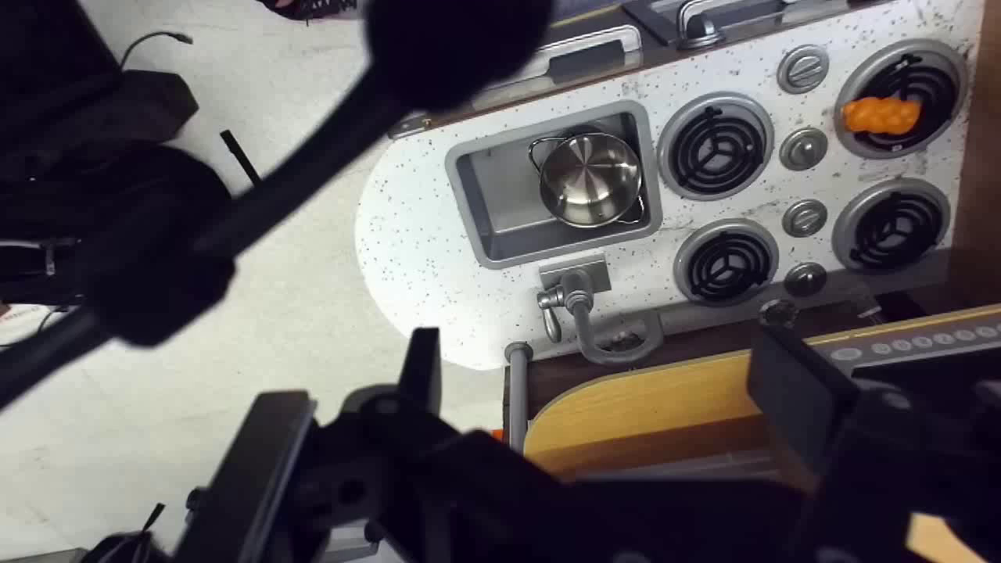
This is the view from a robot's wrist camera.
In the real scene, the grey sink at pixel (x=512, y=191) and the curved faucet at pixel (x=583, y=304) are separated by 18 cm, point to point.
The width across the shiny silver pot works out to 13 cm.
